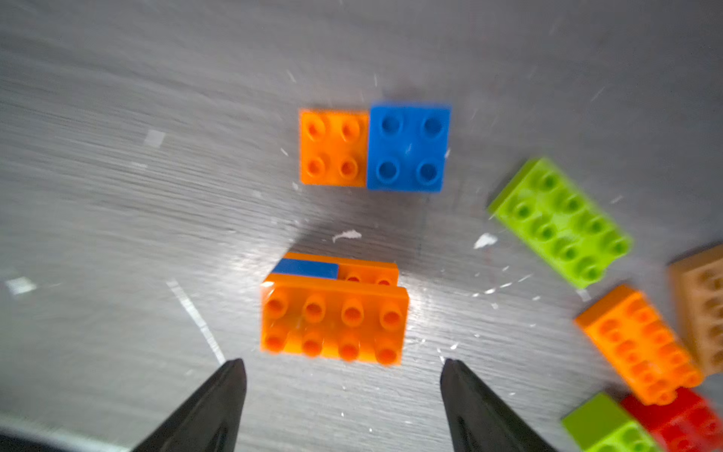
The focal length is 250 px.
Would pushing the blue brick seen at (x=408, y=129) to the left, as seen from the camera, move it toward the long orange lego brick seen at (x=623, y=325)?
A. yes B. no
B
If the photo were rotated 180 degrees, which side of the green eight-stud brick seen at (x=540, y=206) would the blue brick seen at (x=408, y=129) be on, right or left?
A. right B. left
A
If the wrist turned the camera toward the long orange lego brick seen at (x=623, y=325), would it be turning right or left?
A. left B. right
B
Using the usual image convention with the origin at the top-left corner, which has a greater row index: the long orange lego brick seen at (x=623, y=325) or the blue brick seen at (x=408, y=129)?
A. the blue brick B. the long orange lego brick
B
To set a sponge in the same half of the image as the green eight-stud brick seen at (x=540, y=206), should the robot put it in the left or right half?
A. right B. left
A
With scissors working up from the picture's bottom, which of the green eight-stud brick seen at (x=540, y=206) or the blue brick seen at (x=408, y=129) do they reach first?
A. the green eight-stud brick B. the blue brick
A
